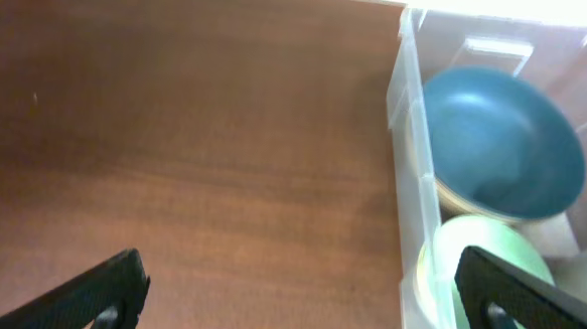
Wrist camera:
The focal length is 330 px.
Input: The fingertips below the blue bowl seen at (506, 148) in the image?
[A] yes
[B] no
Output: A
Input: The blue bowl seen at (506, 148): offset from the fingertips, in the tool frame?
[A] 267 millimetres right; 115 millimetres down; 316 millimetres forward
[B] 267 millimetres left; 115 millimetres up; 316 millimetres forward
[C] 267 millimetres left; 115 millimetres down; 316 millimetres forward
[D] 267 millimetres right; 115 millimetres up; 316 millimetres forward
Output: A
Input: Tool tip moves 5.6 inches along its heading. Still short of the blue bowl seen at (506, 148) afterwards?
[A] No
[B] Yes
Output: B
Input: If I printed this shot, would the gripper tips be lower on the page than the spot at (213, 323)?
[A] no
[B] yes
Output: A
